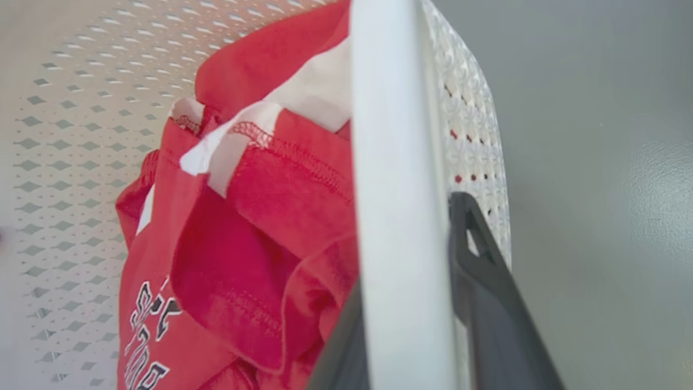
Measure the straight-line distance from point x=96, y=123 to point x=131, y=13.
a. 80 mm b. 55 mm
a
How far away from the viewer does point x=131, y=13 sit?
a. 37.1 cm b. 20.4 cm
b
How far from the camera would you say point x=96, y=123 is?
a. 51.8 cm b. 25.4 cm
b
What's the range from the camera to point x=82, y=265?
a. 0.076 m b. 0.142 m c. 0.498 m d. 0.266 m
d
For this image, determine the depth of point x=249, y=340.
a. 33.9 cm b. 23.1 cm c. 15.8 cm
c
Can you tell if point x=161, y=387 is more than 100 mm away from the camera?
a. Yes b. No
a
